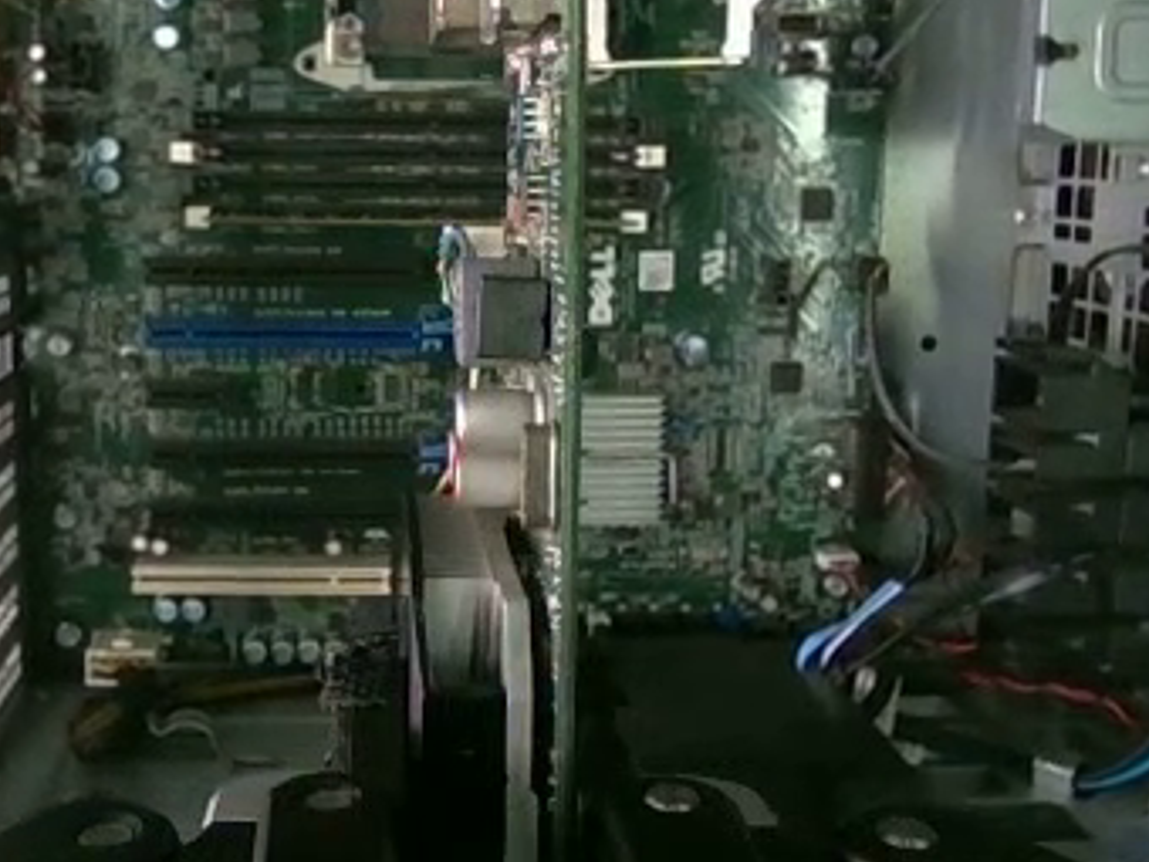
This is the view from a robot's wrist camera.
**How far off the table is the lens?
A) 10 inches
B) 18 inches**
B

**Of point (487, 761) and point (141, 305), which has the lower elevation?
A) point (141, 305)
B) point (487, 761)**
A

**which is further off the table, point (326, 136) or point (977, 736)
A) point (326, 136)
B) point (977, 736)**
B

